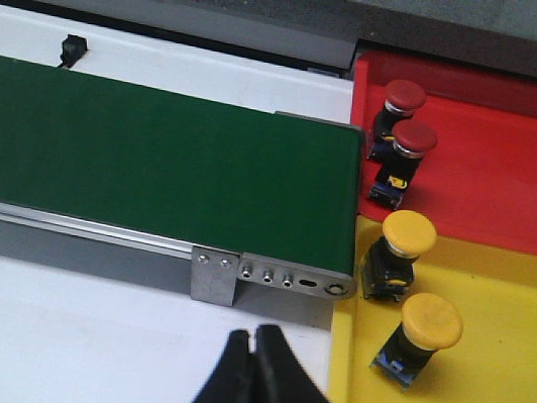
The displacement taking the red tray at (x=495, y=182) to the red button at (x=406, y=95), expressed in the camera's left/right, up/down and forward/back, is 10 centimeters left, 7 centimeters up and 5 centimeters back.
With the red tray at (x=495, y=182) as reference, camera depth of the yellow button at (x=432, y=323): closer.
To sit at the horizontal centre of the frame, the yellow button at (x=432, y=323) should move left.
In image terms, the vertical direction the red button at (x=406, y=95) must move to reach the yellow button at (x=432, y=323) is down.
